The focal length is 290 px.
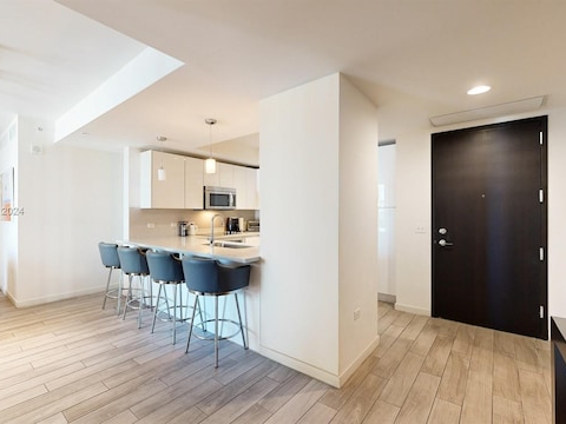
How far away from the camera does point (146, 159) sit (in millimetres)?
4247

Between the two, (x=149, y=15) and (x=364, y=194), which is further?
(x=364, y=194)

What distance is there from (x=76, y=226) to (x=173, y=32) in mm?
4048

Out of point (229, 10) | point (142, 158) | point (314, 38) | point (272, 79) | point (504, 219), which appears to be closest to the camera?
point (229, 10)

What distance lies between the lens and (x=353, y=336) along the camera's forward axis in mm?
2525

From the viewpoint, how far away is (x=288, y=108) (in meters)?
2.52

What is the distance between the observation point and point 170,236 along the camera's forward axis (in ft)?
15.9

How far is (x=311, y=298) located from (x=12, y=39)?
10.3 ft

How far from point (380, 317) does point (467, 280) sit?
3.56 feet

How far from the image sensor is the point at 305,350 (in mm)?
2444

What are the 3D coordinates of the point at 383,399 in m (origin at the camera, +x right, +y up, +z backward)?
(0.70, -1.35, -2.19)

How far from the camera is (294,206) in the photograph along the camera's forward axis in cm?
249

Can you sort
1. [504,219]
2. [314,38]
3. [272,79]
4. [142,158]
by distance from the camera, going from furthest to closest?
[142,158] > [504,219] > [272,79] > [314,38]

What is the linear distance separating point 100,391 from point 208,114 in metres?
2.65

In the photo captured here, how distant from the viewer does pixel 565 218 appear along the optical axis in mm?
3251

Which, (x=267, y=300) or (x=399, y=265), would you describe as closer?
(x=267, y=300)

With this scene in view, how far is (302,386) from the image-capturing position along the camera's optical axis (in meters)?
2.27

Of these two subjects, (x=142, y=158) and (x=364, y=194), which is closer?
(x=364, y=194)

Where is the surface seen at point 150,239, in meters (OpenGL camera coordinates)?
(-2.06, -0.43, -4.26)

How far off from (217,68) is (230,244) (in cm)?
222

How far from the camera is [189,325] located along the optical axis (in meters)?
3.34

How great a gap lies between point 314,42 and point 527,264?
3.28 m

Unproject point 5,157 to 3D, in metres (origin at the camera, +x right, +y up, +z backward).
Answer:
(-4.61, 0.91, -4.31)
